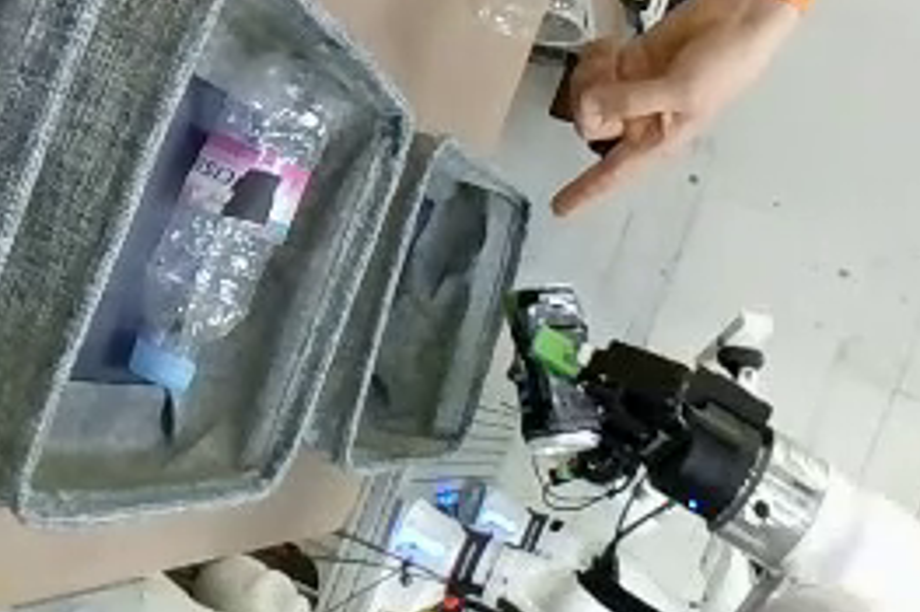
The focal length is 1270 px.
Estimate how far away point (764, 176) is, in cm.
351.8
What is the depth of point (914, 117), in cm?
335.6
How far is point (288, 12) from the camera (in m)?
0.486
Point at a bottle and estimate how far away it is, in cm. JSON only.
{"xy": [257, 159], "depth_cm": 58.1}
